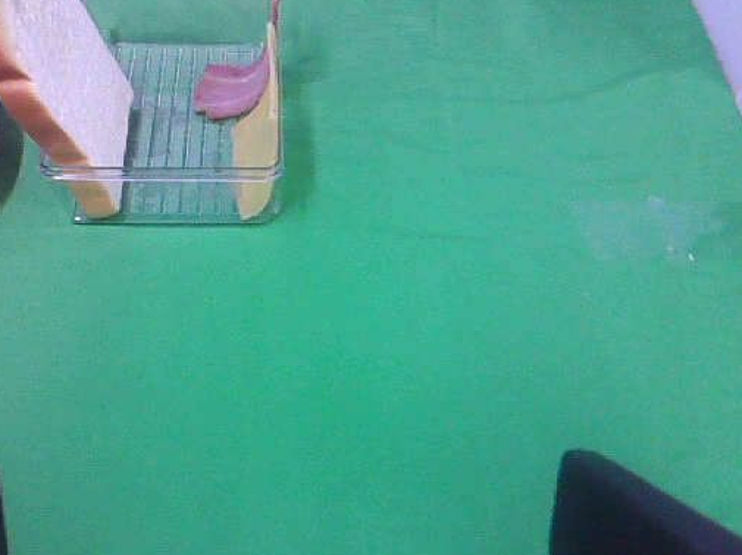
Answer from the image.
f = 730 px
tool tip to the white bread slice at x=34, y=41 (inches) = 12.4
